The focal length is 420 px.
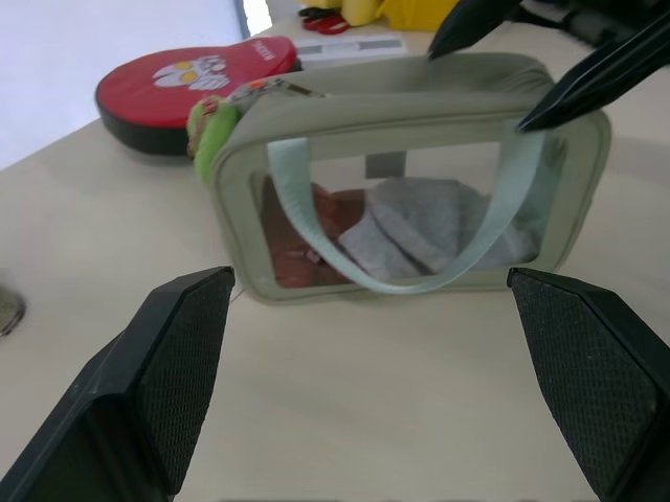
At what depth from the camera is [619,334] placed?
0.07 m

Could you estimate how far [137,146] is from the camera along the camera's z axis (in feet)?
1.46

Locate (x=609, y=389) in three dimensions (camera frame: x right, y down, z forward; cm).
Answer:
(4.4, 2.2, 6.6)

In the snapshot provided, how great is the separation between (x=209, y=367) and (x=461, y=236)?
0.840ft

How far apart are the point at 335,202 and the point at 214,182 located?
0.09m

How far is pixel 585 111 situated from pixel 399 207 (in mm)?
144

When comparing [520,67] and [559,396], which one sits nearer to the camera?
[559,396]

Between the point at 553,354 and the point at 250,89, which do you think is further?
the point at 250,89

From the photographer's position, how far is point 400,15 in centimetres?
70.3

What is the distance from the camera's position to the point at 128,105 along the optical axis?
44.6 cm

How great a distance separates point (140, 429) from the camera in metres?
0.06

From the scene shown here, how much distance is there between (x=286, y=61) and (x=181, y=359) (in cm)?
48.3

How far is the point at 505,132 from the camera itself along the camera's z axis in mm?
236

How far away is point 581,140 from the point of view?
242mm

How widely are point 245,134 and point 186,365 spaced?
193 millimetres

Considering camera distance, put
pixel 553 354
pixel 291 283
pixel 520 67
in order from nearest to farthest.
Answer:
pixel 553 354 → pixel 520 67 → pixel 291 283

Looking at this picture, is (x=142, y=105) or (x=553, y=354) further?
(x=142, y=105)

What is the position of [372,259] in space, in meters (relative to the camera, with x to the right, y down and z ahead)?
(0.026, 0.004, 0.307)

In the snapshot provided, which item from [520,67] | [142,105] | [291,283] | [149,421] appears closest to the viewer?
[149,421]

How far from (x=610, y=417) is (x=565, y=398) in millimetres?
13

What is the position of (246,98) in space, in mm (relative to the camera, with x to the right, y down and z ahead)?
(-58, -100, 264)

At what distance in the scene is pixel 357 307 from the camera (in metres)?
0.32

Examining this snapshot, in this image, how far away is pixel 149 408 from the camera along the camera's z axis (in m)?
0.06
